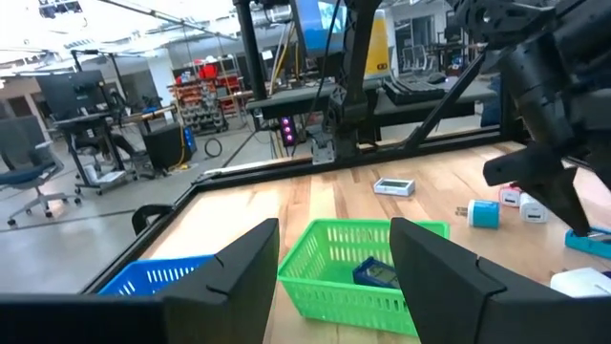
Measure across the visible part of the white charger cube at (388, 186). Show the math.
Actual span: about 6.7 cm
Opposite edges: (374, 185), (414, 188)
Apparent span = sqrt((414 - 374)^2 + (188 - 185)^2) = 40 px
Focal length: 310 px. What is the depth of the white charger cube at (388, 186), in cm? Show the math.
Depth = focal length * actual span / apparent span = 310 * 6.7 / 40 = 51.9 cm
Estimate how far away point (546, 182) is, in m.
0.31
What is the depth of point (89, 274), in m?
2.15
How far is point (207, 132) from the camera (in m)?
4.95
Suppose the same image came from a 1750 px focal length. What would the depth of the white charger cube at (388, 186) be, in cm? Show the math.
Depth = focal length * actual span / apparent span = 1750 * 6.7 / 40 = 293.1 cm
